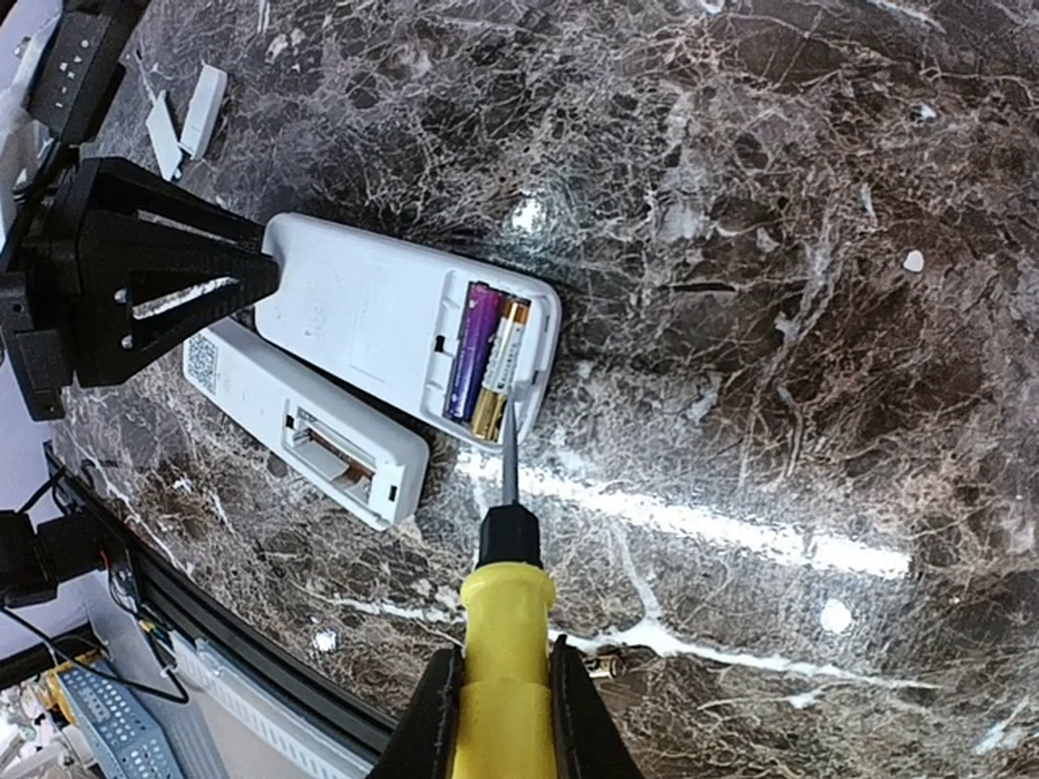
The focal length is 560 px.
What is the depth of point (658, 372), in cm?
15.6
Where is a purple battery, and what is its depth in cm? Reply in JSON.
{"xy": [484, 301], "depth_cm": 16.2}
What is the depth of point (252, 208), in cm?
23.4
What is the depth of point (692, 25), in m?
0.129
